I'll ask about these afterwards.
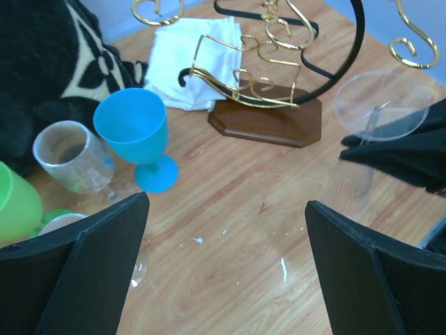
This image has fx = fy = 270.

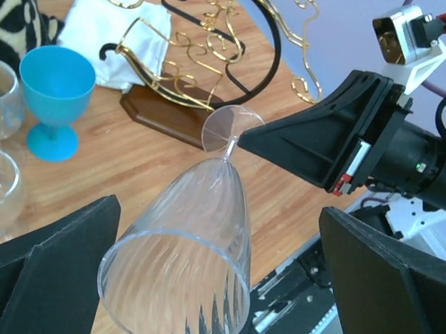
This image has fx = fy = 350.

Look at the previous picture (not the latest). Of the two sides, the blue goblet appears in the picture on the left.
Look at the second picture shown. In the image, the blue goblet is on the left.
